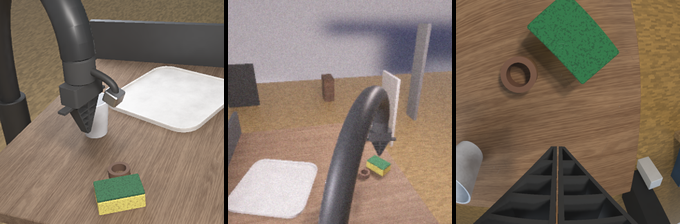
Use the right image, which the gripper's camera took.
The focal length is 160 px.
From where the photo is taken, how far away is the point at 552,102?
0.22m

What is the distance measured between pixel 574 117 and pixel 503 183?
0.22 meters

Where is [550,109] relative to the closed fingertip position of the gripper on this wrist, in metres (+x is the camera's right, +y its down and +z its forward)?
(-0.019, -0.034, 0.128)

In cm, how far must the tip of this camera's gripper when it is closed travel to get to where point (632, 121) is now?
18.9

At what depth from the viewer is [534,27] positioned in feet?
0.48

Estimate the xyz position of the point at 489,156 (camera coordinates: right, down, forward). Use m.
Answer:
(-0.147, 0.085, 0.258)

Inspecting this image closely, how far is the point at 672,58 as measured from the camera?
105.2cm

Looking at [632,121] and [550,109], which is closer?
[550,109]

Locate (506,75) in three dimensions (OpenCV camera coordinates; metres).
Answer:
(-0.079, -0.047, 0.185)

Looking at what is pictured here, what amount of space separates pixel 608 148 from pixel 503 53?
0.23 m

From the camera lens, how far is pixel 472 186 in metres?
0.19

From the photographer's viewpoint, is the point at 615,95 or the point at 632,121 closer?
the point at 615,95

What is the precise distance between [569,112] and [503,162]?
15.9 centimetres

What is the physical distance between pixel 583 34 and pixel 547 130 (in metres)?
0.15

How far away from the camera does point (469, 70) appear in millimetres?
192

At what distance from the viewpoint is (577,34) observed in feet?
0.51

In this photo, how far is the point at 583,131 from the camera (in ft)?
0.82

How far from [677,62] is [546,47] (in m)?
1.35

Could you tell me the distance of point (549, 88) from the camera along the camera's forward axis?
0.706 feet

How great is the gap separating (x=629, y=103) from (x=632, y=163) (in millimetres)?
138

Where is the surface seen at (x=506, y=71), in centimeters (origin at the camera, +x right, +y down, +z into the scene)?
(-7.7, -5.2, 18.2)

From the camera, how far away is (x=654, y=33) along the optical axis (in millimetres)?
963
